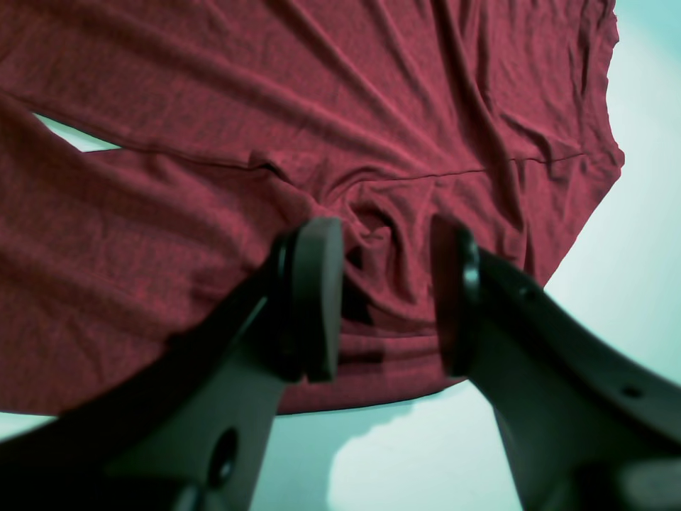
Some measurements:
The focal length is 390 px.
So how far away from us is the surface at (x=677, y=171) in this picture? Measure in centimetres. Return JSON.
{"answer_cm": 37.6}

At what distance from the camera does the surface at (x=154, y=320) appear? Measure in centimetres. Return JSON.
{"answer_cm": 18.3}

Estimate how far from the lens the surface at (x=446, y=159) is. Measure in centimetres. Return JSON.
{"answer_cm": 26.1}

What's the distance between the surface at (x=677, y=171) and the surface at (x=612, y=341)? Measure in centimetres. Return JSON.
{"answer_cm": 23.3}

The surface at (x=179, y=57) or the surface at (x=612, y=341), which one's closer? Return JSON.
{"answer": "surface at (x=179, y=57)"}

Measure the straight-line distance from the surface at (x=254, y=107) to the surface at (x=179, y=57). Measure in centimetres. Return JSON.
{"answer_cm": 4.2}

